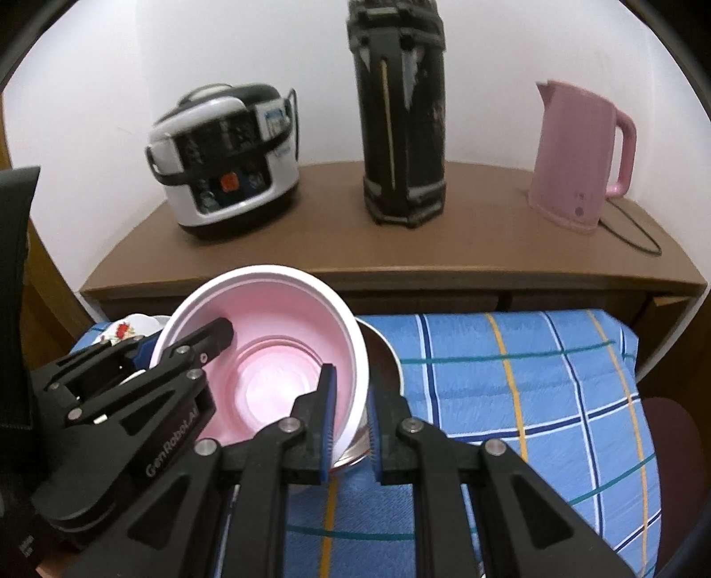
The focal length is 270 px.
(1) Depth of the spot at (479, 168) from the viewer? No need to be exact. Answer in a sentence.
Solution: The distance between the lens and the spot at (479, 168) is 0.49 meters.
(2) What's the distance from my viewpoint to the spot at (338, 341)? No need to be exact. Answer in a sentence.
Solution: The distance from the camera to the spot at (338, 341) is 0.14 meters.
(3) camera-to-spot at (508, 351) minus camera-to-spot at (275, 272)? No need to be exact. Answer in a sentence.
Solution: The difference in camera distance, the spot at (508, 351) minus the spot at (275, 272), is 0.09 meters.
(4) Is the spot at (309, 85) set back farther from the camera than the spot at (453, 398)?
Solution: Yes.
